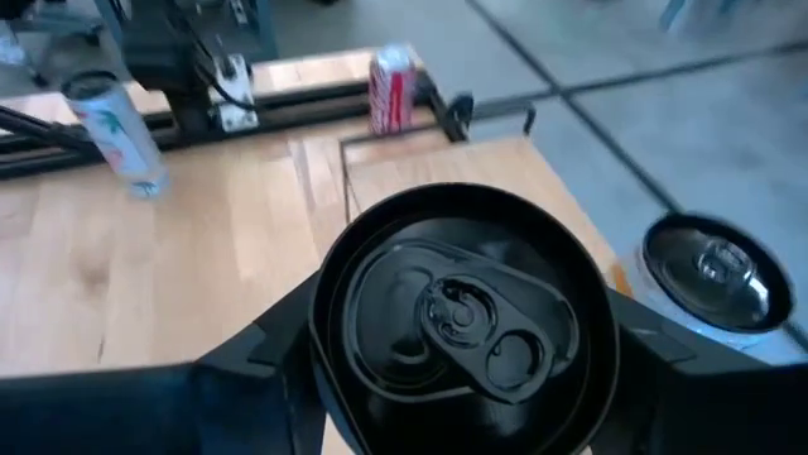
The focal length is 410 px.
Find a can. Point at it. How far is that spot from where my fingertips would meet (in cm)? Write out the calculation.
Where the fingertips would meet: at (442, 298), depth ~ 10.9 cm
Can: at (99, 101), depth ~ 42.4 cm
Ahead = object depth - fingertip depth = 42.4 - 10.9 = 31.5 cm
Right of the fingertips ~ -32.7 cm
Down from the fingertips ~ -15.1 cm
Total distance = sqrt(ahead**2 + right**2 + down**2) = sqrt(31.5**2 + (-32.7)**2 + (-15.1)**2) = 47.8 cm
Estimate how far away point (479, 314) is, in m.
0.075
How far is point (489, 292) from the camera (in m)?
0.076
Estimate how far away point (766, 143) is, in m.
1.900
